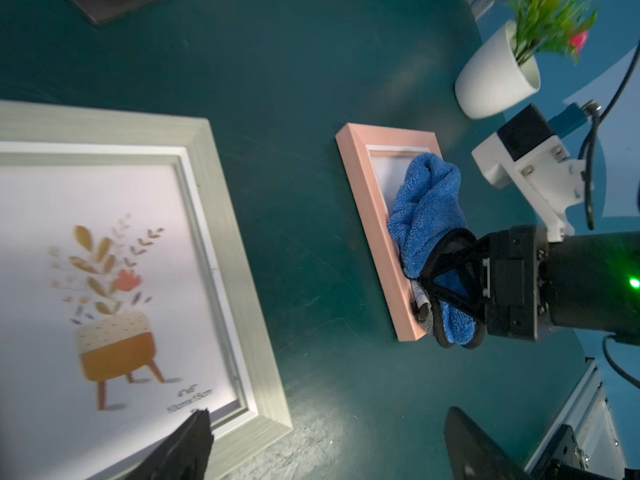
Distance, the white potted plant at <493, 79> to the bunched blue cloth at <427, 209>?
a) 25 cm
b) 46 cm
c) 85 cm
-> a
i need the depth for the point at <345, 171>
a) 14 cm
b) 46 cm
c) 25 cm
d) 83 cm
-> c
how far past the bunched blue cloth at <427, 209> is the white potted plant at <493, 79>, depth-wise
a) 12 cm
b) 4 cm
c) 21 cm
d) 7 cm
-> a
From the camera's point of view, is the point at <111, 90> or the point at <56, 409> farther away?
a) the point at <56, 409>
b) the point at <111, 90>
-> b
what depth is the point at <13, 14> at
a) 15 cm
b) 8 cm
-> a
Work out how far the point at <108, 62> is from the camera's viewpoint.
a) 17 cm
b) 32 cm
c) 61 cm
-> a
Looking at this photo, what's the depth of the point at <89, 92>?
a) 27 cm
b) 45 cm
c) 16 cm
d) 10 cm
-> c
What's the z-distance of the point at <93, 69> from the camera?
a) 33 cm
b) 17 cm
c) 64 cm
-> b
